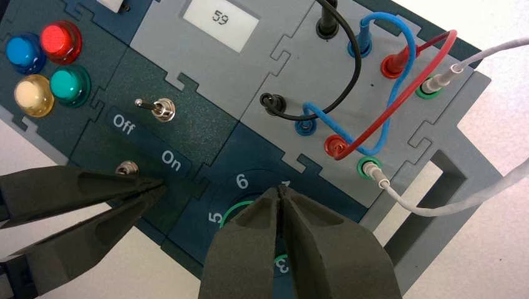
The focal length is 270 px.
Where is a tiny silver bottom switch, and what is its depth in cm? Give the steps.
Pixel: (126, 167)
Edges: (116, 167), (138, 167)
Span in pixels = 138 - 116 = 22 px
Physical span: about 1.6 cm
Distance = focal length * physical span / span in pixels = 270 * 1.6 / 22 = 19.6 cm
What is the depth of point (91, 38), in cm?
19.6
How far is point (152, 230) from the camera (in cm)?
19.3
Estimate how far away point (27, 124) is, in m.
0.212
